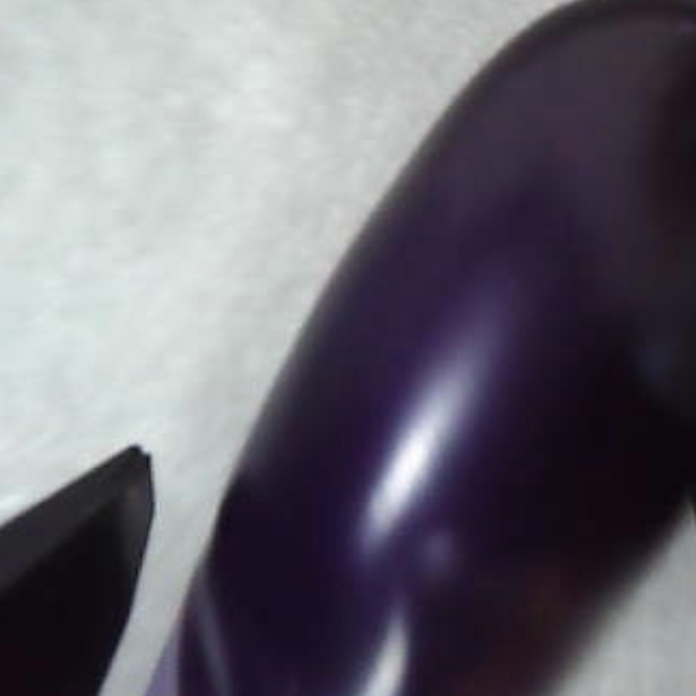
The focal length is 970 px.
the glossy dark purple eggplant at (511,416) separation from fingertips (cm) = 3.0
